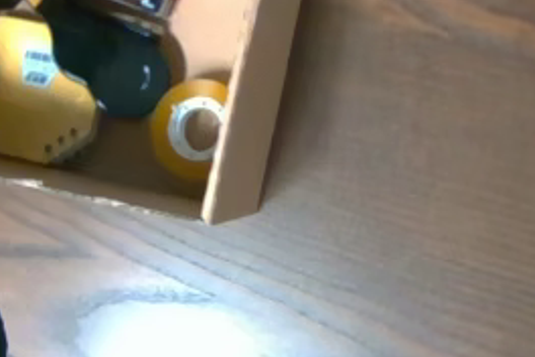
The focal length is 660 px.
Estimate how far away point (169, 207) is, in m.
0.312
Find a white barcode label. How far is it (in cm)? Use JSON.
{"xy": [37, 63], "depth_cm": 38.3}
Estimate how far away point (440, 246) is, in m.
0.361
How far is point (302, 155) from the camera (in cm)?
37.6
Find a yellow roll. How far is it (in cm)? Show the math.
Pixel: (199, 96)
Edges: (172, 171), (198, 79)
Size in pixels = √((198 − 172)² + (171 − 79)²) = 96 px
True size ≈ 5.3 cm
Depth = focal length × true size / size in pixels = 660 × 5.3 / 96 = 36.4 cm
